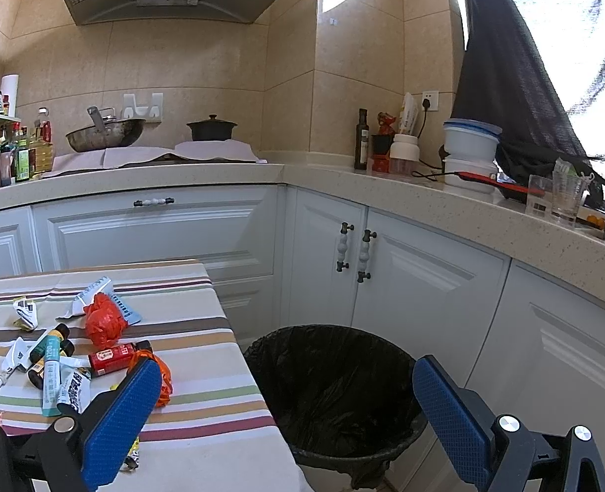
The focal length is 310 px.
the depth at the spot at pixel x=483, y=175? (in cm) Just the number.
74.2
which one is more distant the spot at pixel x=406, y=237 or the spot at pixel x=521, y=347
spot at pixel x=406, y=237
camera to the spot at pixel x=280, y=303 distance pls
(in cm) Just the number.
109.9
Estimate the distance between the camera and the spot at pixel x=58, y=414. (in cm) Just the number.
17.5
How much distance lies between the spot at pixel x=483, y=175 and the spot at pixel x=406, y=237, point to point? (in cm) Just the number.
41.1
